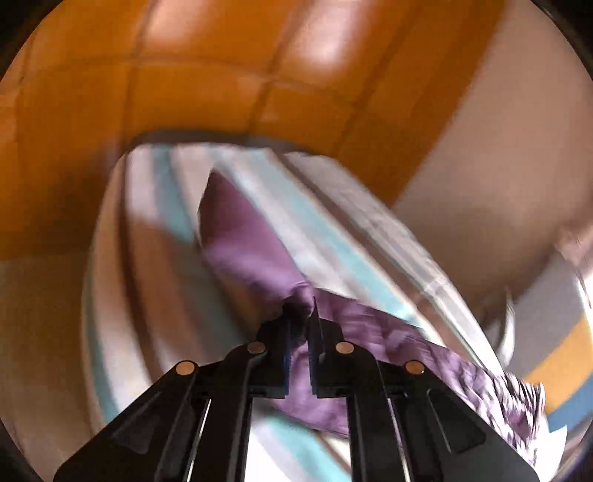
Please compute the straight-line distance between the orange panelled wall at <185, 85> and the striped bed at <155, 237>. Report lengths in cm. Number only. 45.5
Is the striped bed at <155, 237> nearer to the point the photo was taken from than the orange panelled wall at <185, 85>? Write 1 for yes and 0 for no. 1
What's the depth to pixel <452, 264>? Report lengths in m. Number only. 1.136
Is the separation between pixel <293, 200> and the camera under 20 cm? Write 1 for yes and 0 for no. 0
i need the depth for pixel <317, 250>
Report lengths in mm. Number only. 303
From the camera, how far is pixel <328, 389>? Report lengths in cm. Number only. 6.3
